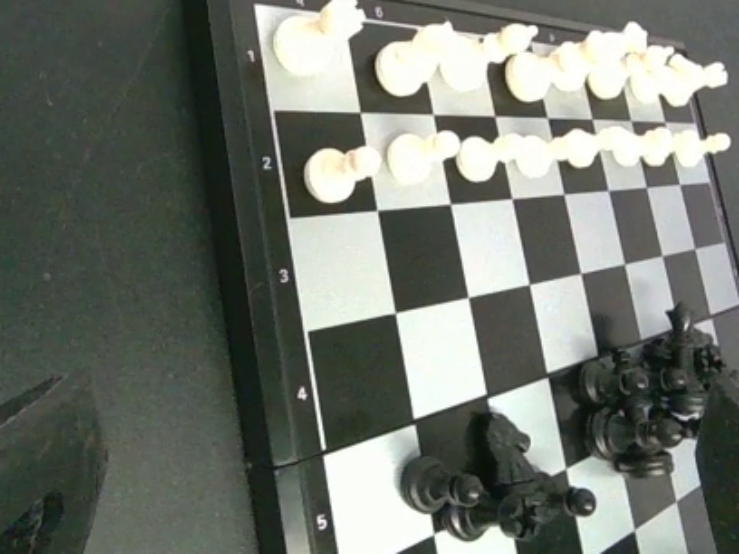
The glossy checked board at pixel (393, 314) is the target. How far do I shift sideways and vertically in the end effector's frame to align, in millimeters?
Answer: left: 4 mm, down: 59 mm
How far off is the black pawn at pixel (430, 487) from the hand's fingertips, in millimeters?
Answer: 116 mm
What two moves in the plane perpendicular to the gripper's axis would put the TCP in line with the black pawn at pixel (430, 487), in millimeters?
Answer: right: 7 mm, down: 93 mm
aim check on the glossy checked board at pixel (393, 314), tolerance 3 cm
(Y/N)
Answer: N
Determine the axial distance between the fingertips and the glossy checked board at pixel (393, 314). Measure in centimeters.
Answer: 10.3 cm
